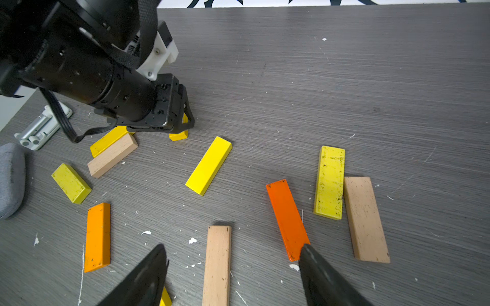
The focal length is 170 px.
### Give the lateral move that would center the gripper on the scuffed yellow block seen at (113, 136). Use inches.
left 9.6

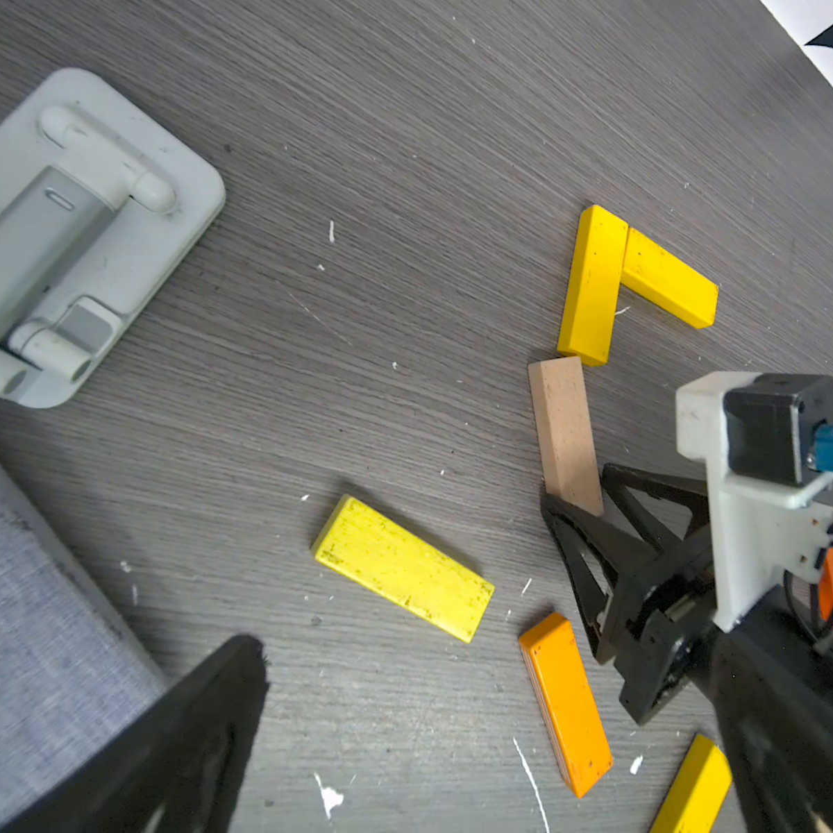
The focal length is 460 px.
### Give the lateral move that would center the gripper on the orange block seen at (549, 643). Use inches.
right 1.6

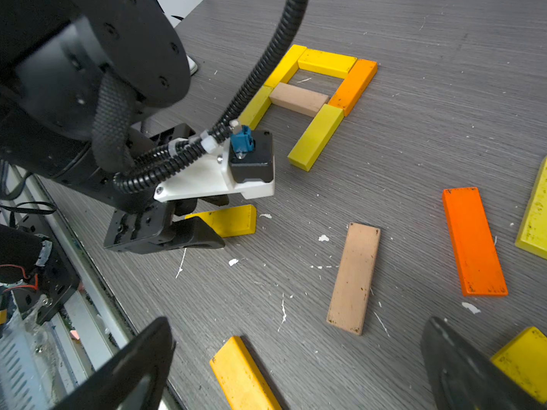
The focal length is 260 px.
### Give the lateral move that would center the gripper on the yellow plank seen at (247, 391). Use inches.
left 1.9

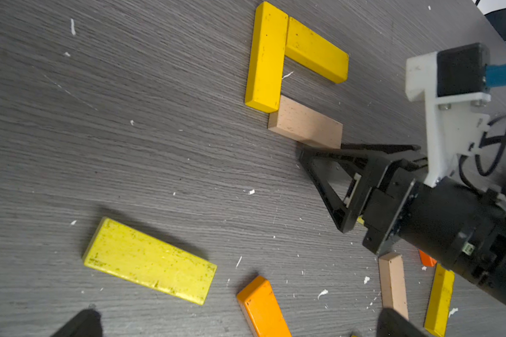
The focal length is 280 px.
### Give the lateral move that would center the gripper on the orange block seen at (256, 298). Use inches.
right 0.8

